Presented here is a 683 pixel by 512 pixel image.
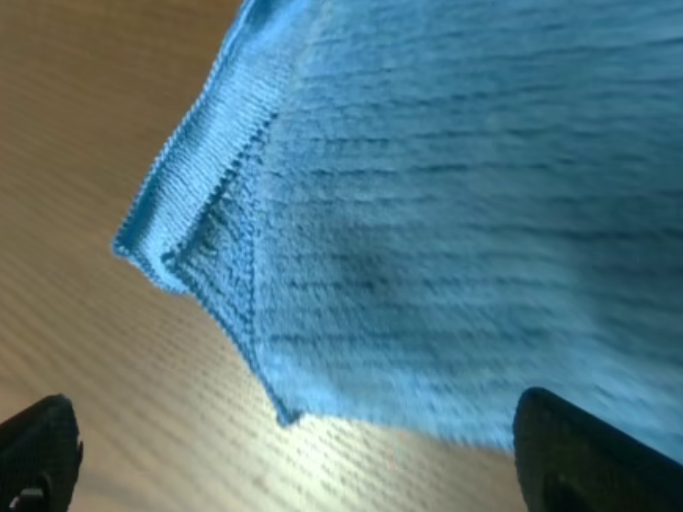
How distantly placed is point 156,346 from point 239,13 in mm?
123

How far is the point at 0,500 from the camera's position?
0.221ft

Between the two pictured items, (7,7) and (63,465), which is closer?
(63,465)

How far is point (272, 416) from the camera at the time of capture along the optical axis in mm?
172

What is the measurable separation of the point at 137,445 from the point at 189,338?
53 millimetres

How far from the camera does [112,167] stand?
0.191m

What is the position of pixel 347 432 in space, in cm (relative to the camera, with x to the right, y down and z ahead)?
(0.2, 5.6, 16.3)

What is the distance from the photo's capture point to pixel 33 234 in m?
0.210

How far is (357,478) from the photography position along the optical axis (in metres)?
0.163

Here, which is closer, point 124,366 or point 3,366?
point 124,366

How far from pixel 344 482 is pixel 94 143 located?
15.7cm

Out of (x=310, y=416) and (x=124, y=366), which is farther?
(x=124, y=366)

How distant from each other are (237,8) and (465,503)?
17.0 centimetres

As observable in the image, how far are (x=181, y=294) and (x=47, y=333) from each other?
0.258 ft

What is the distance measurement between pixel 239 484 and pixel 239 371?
0.136ft

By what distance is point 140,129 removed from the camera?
0.606 ft

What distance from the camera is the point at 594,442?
0.249 feet

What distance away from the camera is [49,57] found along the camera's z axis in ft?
0.656

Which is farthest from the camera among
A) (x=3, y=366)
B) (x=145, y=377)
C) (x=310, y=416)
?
(x=3, y=366)

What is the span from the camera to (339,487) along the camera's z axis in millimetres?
166

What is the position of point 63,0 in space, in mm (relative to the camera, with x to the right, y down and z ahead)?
(-114, -105, 195)

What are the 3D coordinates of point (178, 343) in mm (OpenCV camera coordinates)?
(-61, 33, 185)

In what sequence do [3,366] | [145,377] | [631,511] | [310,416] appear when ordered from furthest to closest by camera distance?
[3,366] > [145,377] > [310,416] > [631,511]
